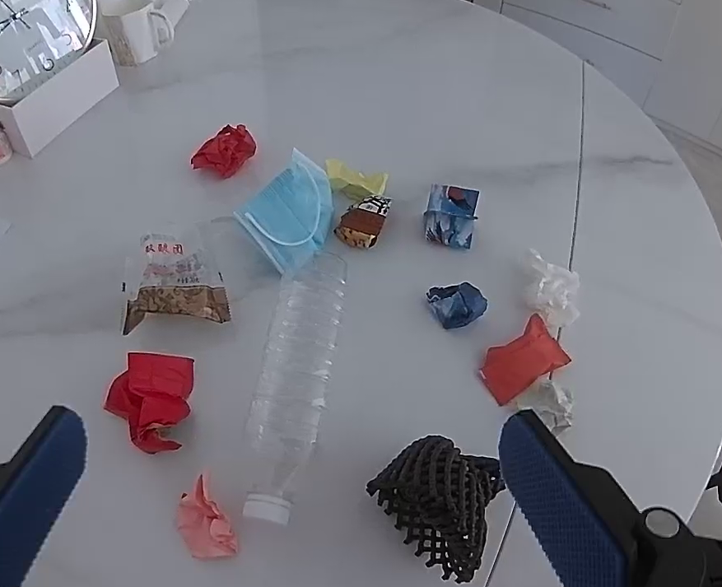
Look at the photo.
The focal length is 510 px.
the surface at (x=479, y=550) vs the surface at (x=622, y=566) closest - the surface at (x=622, y=566)
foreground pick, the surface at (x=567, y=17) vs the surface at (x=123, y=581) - the surface at (x=123, y=581)
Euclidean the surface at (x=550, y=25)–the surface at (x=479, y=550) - 89.3 inches
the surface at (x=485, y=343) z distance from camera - 17.6 inches
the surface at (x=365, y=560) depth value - 13.1 inches
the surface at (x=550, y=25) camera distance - 76.1 inches
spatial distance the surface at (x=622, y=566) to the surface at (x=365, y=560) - 12.0 inches
